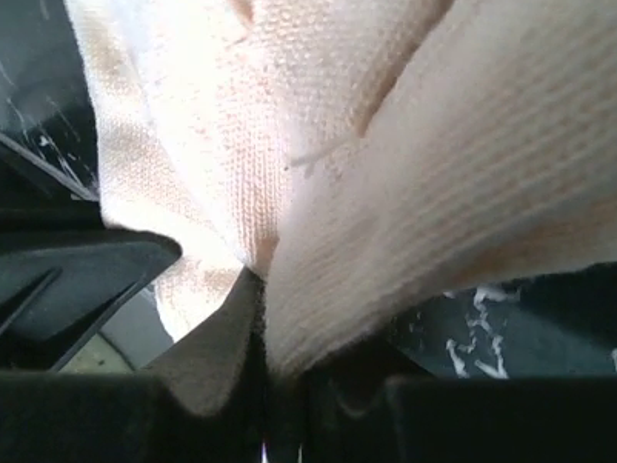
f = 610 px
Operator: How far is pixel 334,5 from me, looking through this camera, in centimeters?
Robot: That's 9.4 cm.
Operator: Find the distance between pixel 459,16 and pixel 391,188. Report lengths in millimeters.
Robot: Approximately 26 mm.
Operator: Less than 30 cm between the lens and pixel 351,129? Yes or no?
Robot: Yes.
